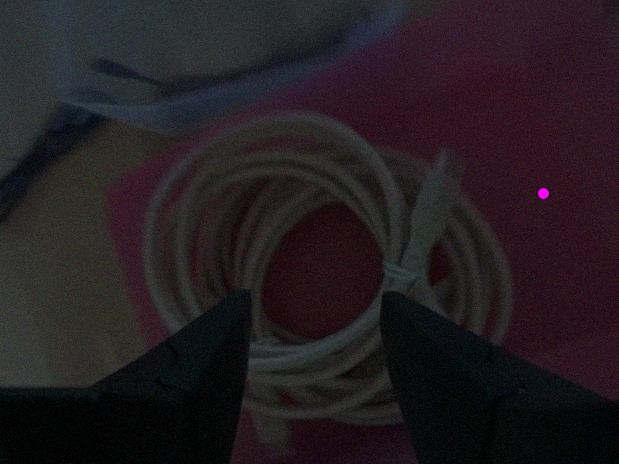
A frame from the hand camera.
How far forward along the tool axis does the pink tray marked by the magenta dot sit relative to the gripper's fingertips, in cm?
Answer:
Still 12.8 cm.
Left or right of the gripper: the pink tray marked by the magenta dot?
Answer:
The pink tray marked by the magenta dot? right.
